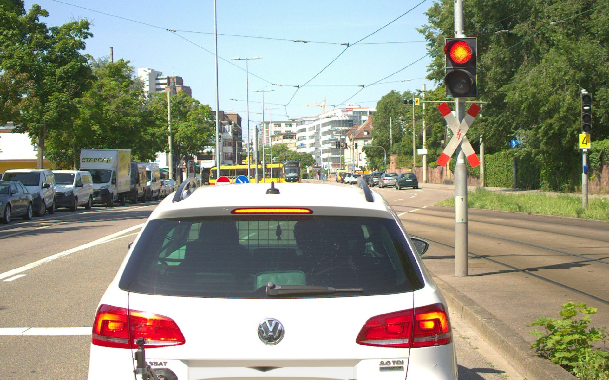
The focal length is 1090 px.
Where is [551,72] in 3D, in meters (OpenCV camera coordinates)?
(12.30, -5.58, 53.63)

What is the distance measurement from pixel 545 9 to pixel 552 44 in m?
1.86

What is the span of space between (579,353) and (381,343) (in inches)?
150

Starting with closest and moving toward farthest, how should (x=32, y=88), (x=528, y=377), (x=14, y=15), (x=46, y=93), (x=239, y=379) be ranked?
(x=239, y=379) → (x=528, y=377) → (x=14, y=15) → (x=32, y=88) → (x=46, y=93)

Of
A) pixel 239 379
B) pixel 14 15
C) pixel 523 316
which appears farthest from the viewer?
pixel 14 15

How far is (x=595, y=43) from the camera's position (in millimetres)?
51959

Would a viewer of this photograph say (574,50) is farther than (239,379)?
Yes

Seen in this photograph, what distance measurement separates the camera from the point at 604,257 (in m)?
16.7

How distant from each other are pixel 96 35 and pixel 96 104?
8.11 m

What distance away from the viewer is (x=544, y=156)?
5709 centimetres

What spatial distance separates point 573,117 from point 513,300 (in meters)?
42.3

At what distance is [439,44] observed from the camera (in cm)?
6331

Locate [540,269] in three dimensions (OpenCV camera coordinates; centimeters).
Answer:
(325, 113, 1486)

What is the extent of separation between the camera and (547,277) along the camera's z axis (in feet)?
44.8

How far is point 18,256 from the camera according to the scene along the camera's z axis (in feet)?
66.2

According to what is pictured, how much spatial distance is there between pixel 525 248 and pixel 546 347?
1100cm

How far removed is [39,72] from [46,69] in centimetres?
124

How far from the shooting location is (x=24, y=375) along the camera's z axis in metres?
8.13

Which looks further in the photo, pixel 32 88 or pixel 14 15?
pixel 32 88

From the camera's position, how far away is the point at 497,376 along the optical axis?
26.5 feet

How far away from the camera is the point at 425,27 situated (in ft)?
207

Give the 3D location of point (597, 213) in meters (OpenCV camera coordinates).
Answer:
(7.73, 0.72, 28.51)

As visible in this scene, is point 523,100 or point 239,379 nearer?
point 239,379
